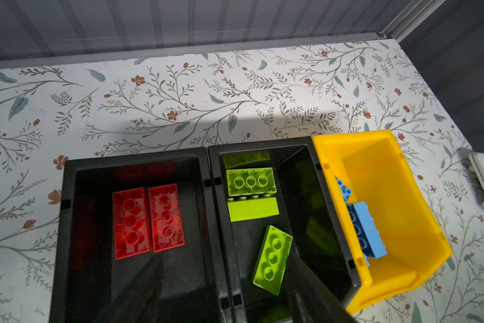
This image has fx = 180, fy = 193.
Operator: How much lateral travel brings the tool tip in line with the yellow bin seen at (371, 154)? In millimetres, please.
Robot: 198 to the right
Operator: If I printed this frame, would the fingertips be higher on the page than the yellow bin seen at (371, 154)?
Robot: no
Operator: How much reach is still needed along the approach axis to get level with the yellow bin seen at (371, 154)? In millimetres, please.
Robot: 157
